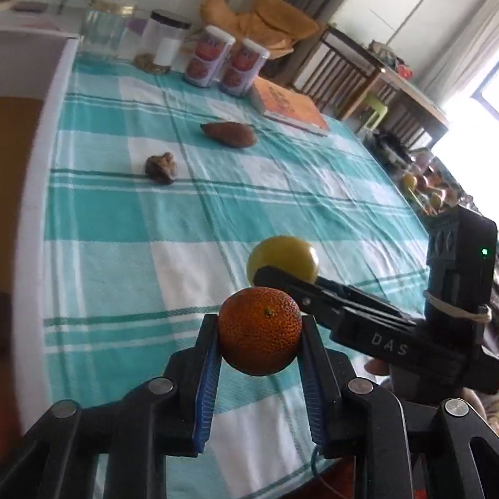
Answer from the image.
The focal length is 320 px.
Of the counter near (114, 261) and the brown oblong fruit near (229, 134), the shallower in depth is the counter.
The small orange near (259, 331) is approximately 2.9 cm in width.
